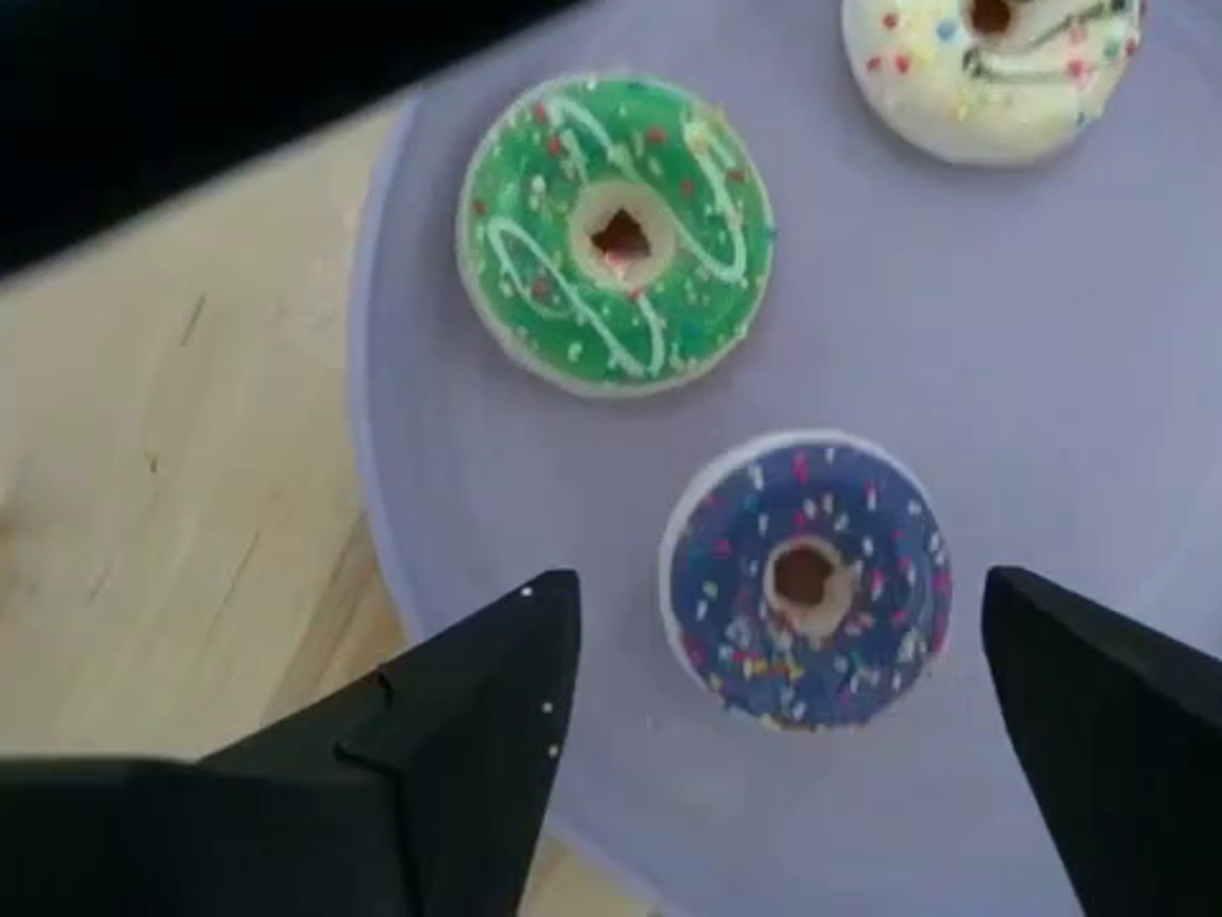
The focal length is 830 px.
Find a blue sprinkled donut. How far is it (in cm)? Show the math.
Position in the image: (805, 564)
Edge pixels: (805, 434), (805, 729)
Span in pixels = 729 - 434 = 295 px
True span ≈ 5.0 cm
Distance = focal length · true span / span in pixels = 830 · 5.0 / 295 = 14.1 cm
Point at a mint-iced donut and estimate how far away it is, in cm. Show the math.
Position in the image: (614, 207)
Edge pixels: (617, 77), (617, 396)
Span in pixels = 396 - 77 = 319 px
True span ≈ 4.8 cm
Distance = focal length · true span / span in pixels = 830 · 4.8 / 319 = 12.5 cm
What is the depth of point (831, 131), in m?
0.142
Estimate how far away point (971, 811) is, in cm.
14.6
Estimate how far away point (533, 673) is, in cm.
8.6
